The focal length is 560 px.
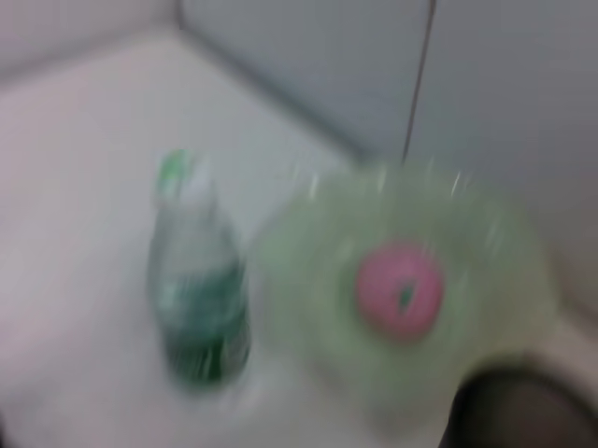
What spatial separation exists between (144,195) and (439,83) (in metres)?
0.319

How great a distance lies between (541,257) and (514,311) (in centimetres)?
5.2

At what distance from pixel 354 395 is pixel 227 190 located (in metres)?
0.269

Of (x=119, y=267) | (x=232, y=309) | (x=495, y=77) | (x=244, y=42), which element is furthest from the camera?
(x=244, y=42)

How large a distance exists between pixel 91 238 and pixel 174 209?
278 mm

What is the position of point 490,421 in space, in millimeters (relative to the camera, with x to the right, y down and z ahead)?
(100, 106, 309)

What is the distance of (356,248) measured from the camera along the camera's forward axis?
50.1cm

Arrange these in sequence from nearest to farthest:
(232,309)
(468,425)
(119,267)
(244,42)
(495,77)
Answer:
(468,425) → (232,309) → (495,77) → (119,267) → (244,42)

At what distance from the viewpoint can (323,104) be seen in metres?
0.590

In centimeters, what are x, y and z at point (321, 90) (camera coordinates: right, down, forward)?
(1.7, -13.9, 58.2)

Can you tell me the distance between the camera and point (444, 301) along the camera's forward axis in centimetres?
48.9

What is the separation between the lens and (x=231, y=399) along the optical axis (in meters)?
0.427

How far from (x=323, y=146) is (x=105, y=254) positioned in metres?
0.254

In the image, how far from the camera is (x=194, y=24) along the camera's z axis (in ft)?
2.373

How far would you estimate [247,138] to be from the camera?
0.670 m

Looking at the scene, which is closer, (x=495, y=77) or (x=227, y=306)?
(x=227, y=306)

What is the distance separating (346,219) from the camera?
19.47 inches

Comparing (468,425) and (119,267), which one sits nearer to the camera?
(468,425)

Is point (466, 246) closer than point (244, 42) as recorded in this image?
Yes

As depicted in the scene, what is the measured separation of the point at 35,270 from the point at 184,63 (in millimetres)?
388

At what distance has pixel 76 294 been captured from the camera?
19.60 inches

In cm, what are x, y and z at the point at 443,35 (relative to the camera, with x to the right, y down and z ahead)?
(10.6, -14.6, 43.9)

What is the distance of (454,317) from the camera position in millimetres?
479
